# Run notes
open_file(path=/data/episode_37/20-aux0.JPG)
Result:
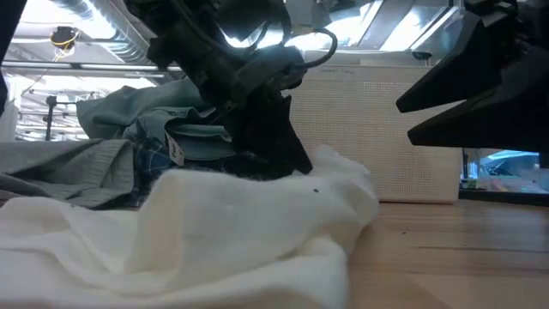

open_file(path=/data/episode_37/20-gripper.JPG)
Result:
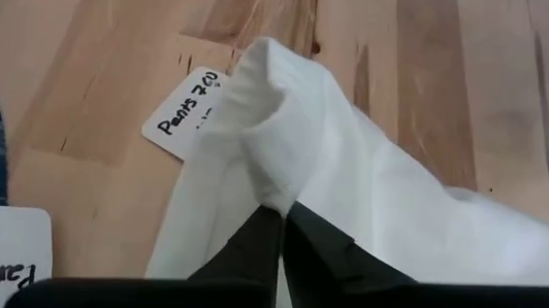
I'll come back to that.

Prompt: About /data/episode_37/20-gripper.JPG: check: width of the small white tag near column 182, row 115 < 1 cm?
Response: no

